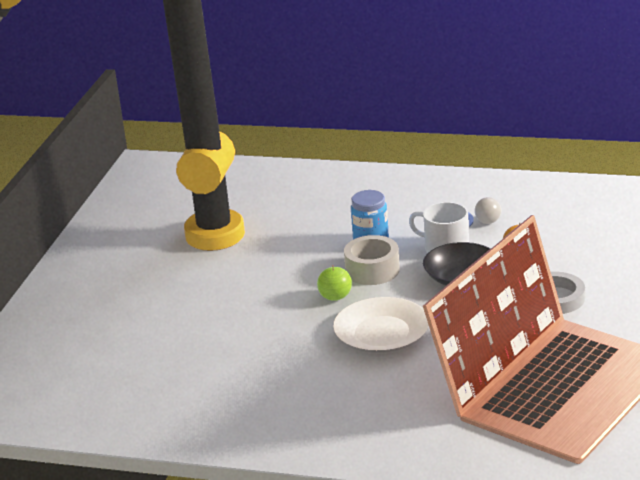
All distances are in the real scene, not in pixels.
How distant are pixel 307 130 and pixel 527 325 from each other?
9.517 feet

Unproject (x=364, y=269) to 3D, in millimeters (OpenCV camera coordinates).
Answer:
(83, 55, 3029)

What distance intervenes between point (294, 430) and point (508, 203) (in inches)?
32.55

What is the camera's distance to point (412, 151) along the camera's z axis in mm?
5420

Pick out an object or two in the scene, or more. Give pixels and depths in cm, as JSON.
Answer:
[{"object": "ball", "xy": [487, 210], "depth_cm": 317.3}]

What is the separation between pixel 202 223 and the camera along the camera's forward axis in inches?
126.00

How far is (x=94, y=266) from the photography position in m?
3.184

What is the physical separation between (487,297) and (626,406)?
0.947 feet

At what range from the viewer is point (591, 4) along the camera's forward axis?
202.61 inches

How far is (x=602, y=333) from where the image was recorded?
2.826 metres

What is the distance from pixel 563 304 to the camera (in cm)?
290.0

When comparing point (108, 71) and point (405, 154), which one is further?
point (405, 154)

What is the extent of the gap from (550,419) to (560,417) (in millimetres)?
17

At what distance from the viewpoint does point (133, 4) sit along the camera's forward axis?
5.552 m

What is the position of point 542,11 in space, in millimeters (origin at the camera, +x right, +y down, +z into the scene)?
(713, -732, 5199)

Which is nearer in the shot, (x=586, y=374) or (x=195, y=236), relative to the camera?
(x=586, y=374)

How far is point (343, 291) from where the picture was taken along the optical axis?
117.32 inches

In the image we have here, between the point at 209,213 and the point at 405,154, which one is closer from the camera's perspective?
the point at 209,213
